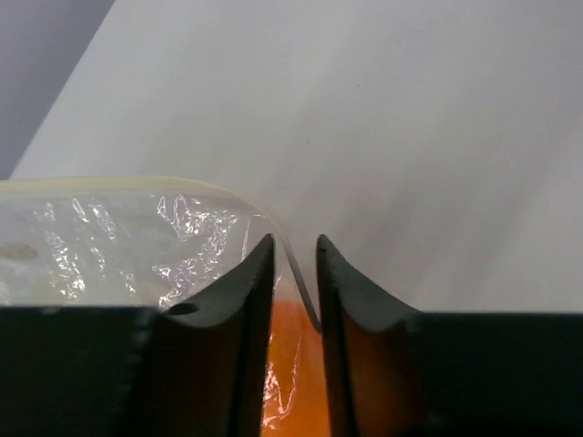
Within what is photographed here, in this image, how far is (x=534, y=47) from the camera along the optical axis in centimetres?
26.1

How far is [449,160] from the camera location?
269mm

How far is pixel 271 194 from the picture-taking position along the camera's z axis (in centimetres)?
31.2

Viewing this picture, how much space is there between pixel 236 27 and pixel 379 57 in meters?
0.152

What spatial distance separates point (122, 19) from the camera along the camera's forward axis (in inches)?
16.14

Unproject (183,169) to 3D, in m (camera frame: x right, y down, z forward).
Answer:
(-0.109, -0.049, 0.347)

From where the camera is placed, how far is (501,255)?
24.8 cm

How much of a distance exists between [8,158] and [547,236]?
0.568 metres

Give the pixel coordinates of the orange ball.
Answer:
[291, 382]

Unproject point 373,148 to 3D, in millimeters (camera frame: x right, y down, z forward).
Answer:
(63, -58, 289)

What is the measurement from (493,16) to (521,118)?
8.8 cm

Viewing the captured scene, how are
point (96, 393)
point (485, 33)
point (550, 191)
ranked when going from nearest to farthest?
1. point (96, 393)
2. point (550, 191)
3. point (485, 33)

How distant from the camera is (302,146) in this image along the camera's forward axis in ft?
1.017

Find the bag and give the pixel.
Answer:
(118, 246)

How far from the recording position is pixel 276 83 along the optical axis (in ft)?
1.078

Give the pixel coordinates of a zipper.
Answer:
(118, 184)

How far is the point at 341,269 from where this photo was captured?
114 mm

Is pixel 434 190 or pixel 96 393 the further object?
pixel 434 190

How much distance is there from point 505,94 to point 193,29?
0.305 m
